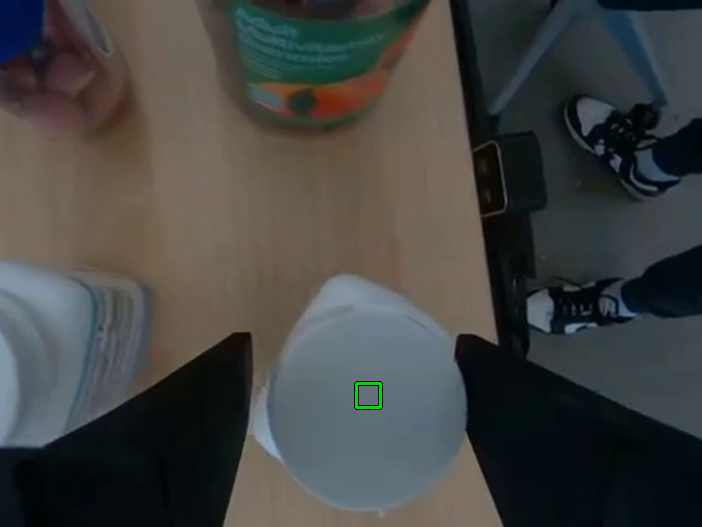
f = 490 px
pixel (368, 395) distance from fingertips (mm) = 19
